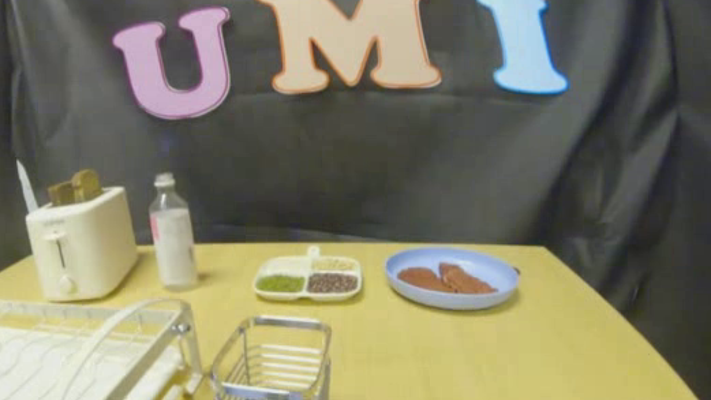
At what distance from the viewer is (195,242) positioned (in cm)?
101.1

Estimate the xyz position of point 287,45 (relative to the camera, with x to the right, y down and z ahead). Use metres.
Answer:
(-0.121, -0.389, 0.911)

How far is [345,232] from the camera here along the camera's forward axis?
0.976m

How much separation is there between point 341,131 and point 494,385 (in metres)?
0.669

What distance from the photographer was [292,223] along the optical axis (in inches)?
38.68

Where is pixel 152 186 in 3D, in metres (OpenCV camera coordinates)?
(-0.475, -0.055, 0.994)

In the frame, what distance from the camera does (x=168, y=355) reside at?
379mm

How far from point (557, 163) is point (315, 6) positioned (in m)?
0.612

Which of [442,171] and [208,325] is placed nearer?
[208,325]

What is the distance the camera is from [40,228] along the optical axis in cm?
55.2

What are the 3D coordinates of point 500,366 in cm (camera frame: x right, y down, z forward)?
(16.7, 19.2, 44.1)

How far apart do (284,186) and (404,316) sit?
0.509m

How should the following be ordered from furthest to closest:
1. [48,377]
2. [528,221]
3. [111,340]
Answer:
[528,221]
[111,340]
[48,377]

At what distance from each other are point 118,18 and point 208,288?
0.829 m

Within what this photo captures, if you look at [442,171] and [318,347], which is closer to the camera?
[318,347]

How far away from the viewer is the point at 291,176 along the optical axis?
3.157ft

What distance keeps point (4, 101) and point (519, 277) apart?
130.2 cm

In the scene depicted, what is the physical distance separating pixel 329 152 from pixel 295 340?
0.548 meters

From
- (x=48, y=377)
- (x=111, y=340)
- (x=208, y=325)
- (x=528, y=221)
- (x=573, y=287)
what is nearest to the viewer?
(x=48, y=377)

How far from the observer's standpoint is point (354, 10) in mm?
886

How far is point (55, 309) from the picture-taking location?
1.365 ft

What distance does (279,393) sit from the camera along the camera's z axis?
0.850ft

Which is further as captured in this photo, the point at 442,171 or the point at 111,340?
the point at 442,171
